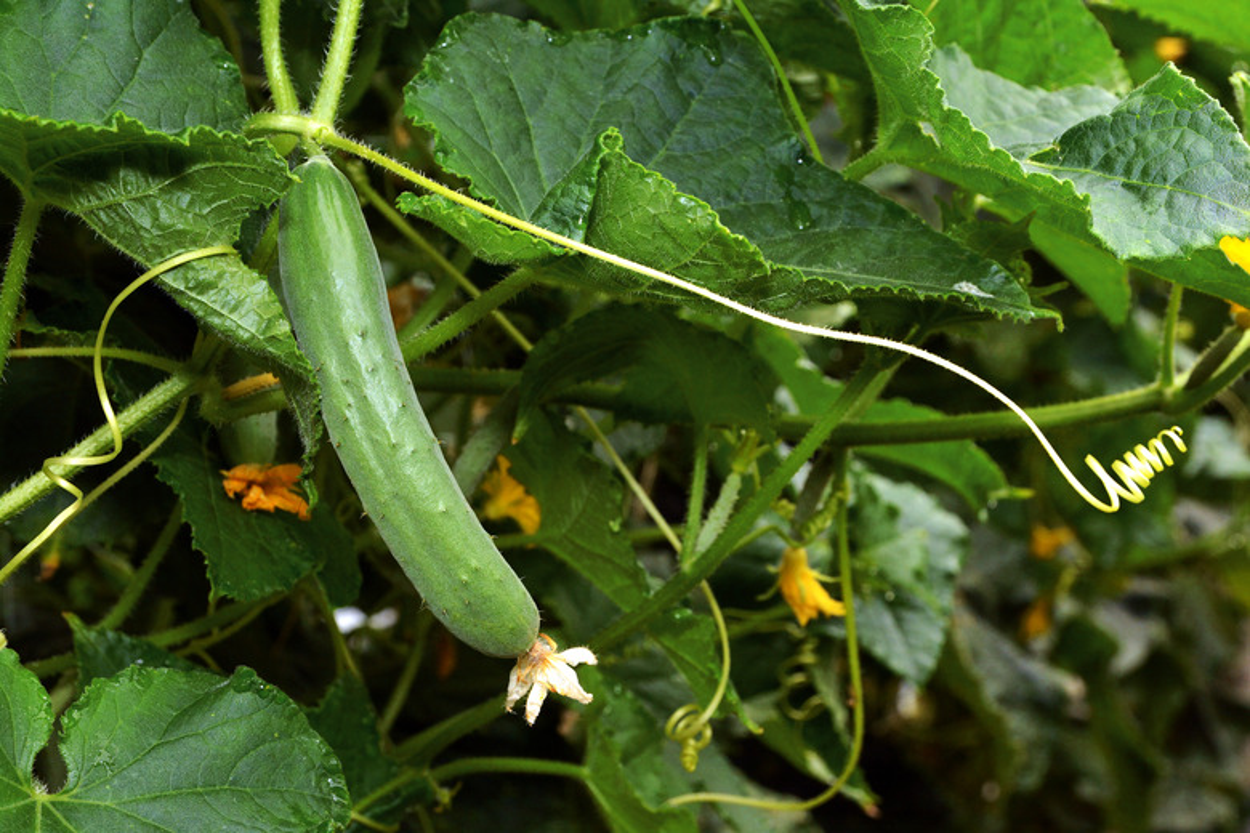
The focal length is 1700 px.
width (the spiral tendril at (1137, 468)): 0.5 inches
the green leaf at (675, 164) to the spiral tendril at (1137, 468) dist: 6.6 inches
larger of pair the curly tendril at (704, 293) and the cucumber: the curly tendril
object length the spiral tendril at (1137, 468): 1.3 inches
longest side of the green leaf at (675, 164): 7.9 inches
